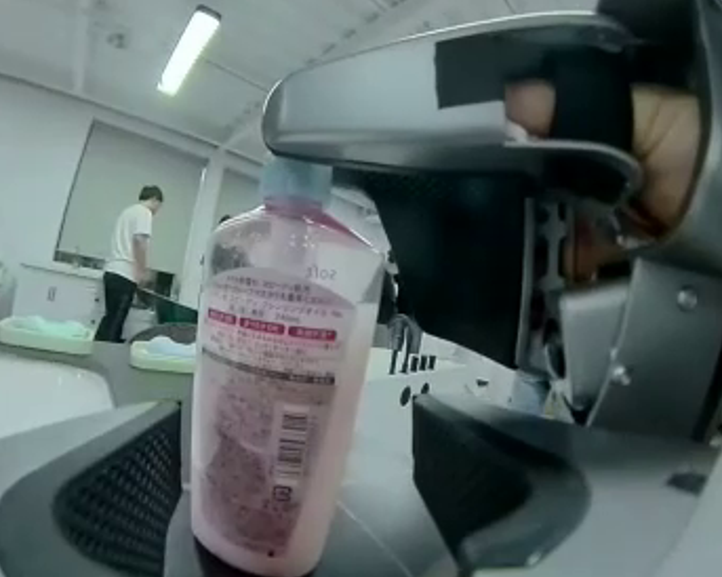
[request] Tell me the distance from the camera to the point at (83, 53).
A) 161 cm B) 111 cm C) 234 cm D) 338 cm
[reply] A
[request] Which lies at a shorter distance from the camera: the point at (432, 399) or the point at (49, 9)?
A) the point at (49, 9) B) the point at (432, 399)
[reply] B
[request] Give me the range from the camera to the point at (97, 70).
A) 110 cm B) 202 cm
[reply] B
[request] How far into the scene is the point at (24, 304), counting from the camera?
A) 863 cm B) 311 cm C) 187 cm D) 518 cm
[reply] C
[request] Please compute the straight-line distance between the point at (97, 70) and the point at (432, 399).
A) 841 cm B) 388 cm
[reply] B
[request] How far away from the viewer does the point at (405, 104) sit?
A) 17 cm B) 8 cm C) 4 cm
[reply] B
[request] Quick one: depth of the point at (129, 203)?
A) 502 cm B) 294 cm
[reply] B
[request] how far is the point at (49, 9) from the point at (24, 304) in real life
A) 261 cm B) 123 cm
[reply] A
